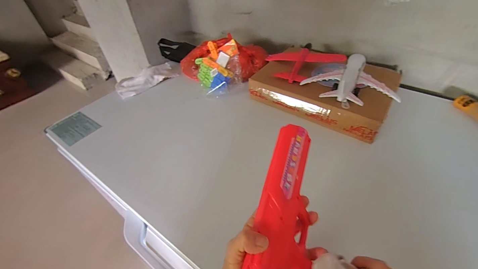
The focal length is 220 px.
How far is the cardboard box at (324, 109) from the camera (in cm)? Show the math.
Edge pixels: (255, 73), (383, 121)
Physical span: about 40.4 cm
Span in pixels = sqrt((383 - 255)^2 + (121 - 73)^2) = 137 px
Distance = focal length * physical span / span in pixels = 220 * 40.4 / 137 = 64.9 cm
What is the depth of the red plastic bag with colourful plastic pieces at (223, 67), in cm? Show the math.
Edge pixels: (207, 93), (261, 47)
Physical span: about 24.8 cm
Span in pixels = sqrt((261 - 207)^2 + (93 - 47)^2) = 71 px
Distance = focal length * physical span / span in pixels = 220 * 24.8 / 71 = 76.8 cm
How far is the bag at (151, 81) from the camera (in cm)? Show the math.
Edge pixels: (117, 92), (179, 63)
Physical span: about 24.1 cm
Span in pixels = sqrt((179 - 117)^2 + (92 - 63)^2) = 68 px
Distance = focal length * physical span / span in pixels = 220 * 24.1 / 68 = 78.0 cm
